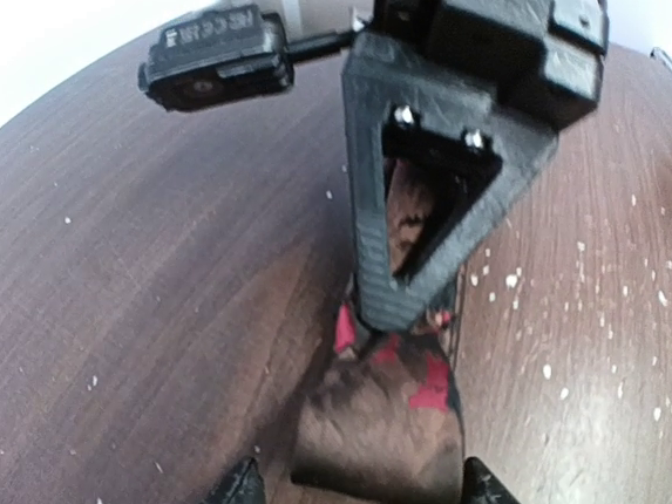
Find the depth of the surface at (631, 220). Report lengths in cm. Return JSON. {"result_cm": 16.4}
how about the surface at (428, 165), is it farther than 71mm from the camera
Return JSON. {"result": true}
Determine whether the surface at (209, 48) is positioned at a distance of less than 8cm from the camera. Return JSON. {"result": false}
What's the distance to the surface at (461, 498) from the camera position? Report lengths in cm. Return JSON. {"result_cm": 8.2}
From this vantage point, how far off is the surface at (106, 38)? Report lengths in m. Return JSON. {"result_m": 0.445}
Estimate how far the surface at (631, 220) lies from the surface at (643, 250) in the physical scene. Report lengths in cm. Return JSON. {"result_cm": 2.1}
